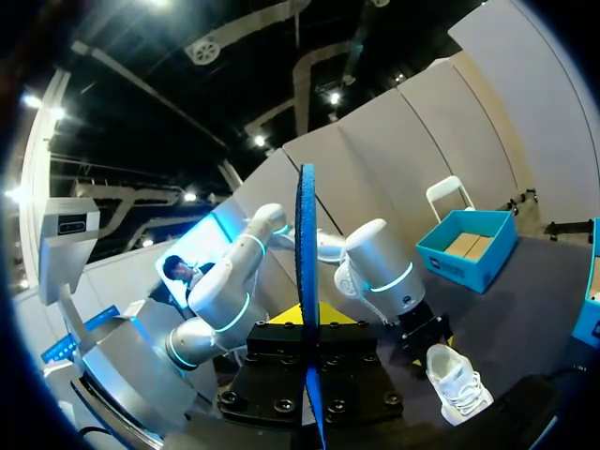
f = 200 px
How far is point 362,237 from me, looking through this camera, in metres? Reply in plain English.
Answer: The depth is 0.34 m.
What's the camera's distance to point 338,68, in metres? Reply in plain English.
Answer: Roughly 3.71 m.
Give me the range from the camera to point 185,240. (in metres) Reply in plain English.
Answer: I'd say 1.82 m.
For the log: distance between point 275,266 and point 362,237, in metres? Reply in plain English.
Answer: Straight line: 1.90 m.
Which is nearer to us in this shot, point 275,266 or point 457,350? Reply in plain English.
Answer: It looks like point 457,350 is nearer.
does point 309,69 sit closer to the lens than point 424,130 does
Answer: No
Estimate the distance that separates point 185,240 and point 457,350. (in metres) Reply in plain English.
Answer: Close to 2.32 m.
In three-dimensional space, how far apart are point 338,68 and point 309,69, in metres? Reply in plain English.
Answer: Roughly 0.86 m.
